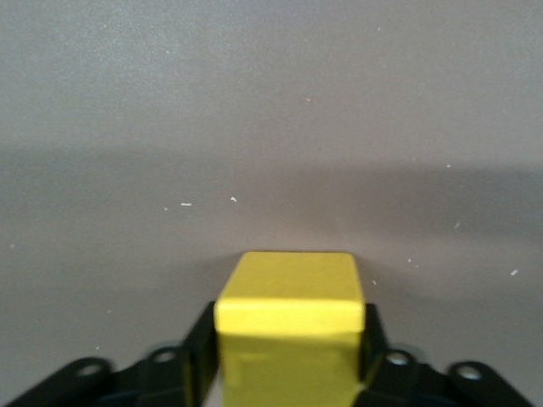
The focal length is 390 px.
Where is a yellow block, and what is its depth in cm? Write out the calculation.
Pixel: (289, 307)
Edges: (219, 337), (360, 337)
Size in pixels = 360 - 219 = 141 px
True size ~ 4.8 cm
Distance = focal length * true size / size in pixels = 390 * 4.8 / 141 = 13.3 cm
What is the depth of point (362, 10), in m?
0.159
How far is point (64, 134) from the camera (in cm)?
17.0
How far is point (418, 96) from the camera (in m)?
0.165
